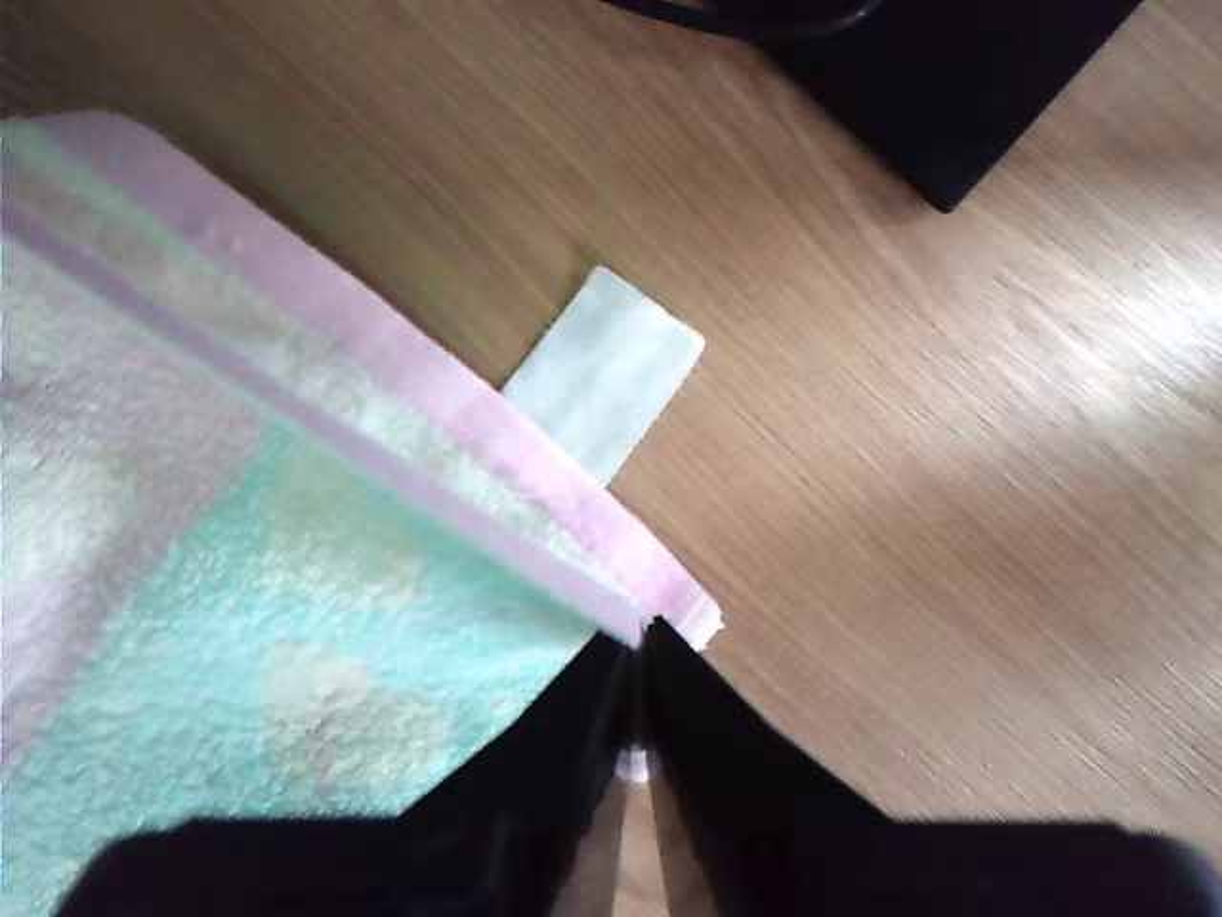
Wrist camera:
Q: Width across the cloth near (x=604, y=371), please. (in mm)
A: 29 millimetres
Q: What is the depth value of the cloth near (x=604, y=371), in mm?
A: 183 millimetres
